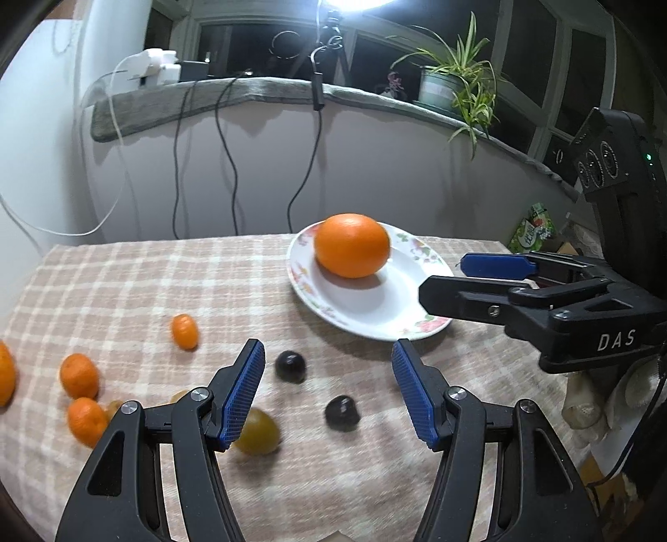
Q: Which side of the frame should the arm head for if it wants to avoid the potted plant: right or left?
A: left
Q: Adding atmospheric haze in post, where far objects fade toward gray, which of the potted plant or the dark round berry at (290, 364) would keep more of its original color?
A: the dark round berry
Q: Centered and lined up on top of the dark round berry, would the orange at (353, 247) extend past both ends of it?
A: yes
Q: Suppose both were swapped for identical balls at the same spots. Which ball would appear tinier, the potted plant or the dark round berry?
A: the potted plant
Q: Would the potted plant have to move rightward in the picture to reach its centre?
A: no
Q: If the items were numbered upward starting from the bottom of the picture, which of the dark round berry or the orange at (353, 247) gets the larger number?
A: the orange
